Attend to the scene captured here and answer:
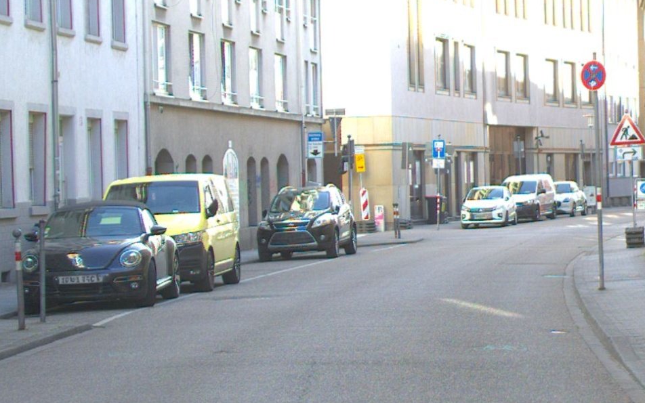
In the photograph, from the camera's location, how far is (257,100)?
190ft

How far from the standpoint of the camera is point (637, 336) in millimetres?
22018

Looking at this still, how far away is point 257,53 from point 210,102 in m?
5.71

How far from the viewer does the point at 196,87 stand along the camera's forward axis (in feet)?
171

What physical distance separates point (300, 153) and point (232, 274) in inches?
1115

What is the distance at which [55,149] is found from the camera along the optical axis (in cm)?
4107

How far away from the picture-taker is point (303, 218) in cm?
5297

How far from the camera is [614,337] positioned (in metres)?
23.2

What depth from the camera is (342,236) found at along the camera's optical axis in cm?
5285

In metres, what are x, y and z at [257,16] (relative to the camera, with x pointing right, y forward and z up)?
(-1.65, 58.74, 4.63)

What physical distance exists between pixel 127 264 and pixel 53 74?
9.78 m

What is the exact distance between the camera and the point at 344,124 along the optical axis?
216 ft

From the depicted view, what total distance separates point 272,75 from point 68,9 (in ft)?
63.5

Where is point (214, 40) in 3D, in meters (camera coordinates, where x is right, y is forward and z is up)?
(-2.53, 54.57, 3.73)

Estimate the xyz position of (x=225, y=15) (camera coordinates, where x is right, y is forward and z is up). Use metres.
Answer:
(-2.28, 55.24, 4.38)

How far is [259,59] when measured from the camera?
58.7m
